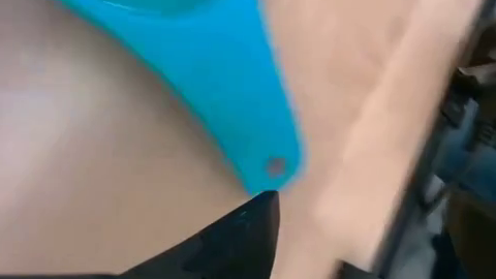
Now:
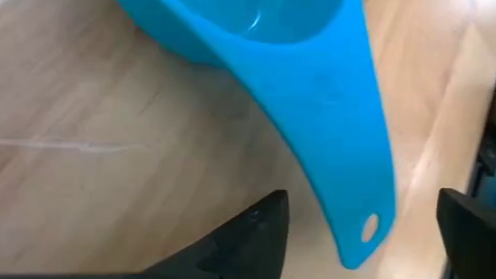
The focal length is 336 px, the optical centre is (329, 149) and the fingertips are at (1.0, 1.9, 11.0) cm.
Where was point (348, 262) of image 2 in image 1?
[252, 186]
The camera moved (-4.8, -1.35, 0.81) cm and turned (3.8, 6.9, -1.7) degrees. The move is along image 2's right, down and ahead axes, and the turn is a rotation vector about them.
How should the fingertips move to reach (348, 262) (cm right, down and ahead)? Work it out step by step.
In image 1: (252, 186)
Lens distortion: small
Without the rotation = (252, 186) rotated by (-3.8, -6.9, 1.7) degrees = (206, 208)
Shift in x = 206 - 348 = -142 px
Pixels from centre = 206 - 329 = -123 px
Depth = (focal length × move right - pixels from centre × move ahead) / shift = (336 × (-4.8) - (-123) × 0.81) / (-142) = (-1612.8 - (-99.63)) / (-142) = -1513.17 / (-142) = 10.7 cm
Right of the camera = (x - centre x) × depth / focal length = (348 - 329) × 10.7 / 336 = 0.6 cm
Down from the camera = (y - centre y) × depth / focal length = (262 - 149) × 10.7 / 336 = 3.6 cm
Offset = (right, down, depth) - fingertips = (0.6, 3.6, 10.7) - (1.0, 1.9, 11.0) = (-0.4, 1.7, -0.3) cm
Between the fingers? maybe
